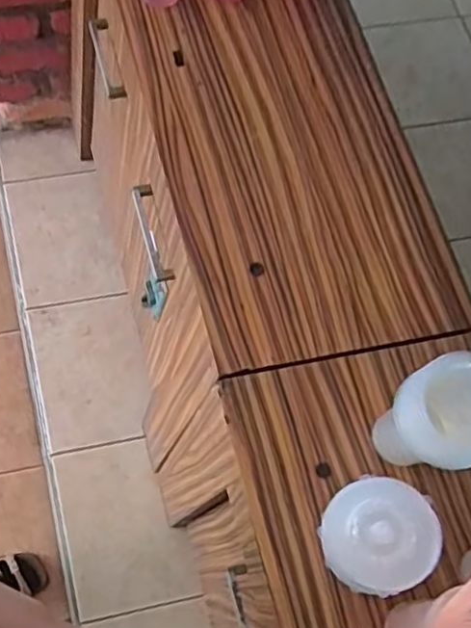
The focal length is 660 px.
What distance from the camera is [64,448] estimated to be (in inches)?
46.08

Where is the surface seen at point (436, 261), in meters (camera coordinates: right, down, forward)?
(0.217, -0.054, 0.784)

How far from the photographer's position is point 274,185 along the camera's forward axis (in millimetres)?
774

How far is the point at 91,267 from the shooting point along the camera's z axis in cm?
130.4

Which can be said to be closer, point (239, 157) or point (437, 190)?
point (239, 157)

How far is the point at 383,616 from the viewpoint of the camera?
0.61m

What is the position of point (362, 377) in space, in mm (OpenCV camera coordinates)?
(127, 68, 709)

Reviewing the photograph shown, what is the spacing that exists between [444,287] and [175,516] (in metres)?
0.59

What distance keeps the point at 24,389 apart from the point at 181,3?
29.68 inches

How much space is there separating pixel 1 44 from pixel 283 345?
33.32 inches

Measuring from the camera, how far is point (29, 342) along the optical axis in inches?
48.63

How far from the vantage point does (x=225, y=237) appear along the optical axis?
0.73 metres

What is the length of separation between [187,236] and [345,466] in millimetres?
292

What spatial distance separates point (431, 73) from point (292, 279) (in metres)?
1.11

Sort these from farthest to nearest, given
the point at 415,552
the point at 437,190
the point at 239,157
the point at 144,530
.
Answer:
the point at 437,190
the point at 144,530
the point at 239,157
the point at 415,552

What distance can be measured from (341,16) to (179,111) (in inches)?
10.55

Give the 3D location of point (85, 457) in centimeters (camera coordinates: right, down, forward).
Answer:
(-27.8, 26.8, 117.1)

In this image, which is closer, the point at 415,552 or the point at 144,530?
the point at 415,552

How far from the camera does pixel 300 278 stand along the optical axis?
734 millimetres

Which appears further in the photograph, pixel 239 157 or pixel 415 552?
pixel 239 157

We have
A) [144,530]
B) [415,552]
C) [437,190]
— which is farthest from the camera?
[437,190]

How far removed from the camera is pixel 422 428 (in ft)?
1.95

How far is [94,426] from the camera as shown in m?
1.19
